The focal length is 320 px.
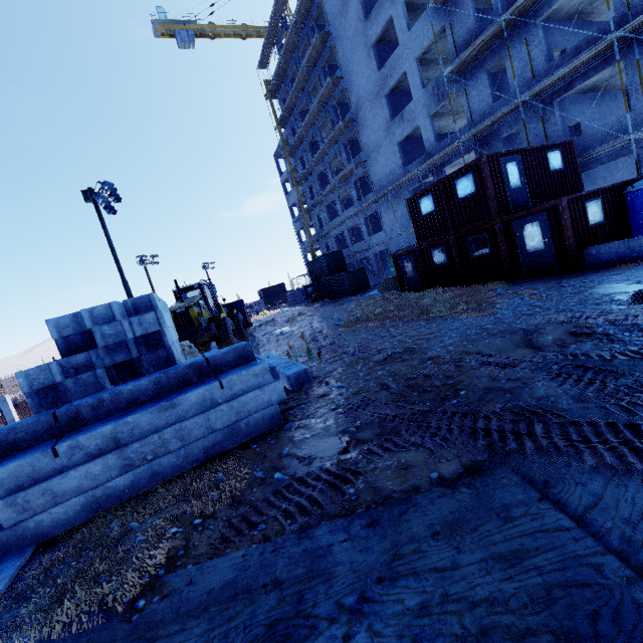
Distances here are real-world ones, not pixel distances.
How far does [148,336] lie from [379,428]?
4828mm

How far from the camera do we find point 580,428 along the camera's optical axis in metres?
3.34

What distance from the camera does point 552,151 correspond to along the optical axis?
46.9ft

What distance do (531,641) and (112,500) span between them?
5.15 meters

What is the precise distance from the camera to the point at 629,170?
2011cm

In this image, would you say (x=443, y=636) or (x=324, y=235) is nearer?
(x=443, y=636)

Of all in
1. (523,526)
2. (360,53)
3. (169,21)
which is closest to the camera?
(523,526)

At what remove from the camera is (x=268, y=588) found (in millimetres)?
2541

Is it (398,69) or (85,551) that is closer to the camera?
(85,551)

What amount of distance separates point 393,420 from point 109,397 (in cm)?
454

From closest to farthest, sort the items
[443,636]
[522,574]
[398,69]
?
[443,636]
[522,574]
[398,69]

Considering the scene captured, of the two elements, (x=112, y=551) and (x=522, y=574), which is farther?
(x=112, y=551)

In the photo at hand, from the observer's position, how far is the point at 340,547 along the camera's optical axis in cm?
273

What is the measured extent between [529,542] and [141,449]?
4.92 meters

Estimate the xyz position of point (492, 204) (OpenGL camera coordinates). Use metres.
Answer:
(6.90, 4.71, -12.95)

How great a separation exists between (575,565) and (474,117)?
82.6 feet

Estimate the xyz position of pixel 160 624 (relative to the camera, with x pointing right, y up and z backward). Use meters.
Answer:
(-1.25, -2.36, -2.50)

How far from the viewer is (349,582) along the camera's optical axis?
7.86ft

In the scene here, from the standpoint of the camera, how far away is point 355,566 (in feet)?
8.25

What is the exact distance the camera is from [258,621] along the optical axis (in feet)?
7.54

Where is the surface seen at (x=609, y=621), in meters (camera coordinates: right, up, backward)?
(1.56, -1.62, -1.74)

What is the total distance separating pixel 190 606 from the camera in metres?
2.58

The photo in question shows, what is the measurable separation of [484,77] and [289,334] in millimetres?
19390
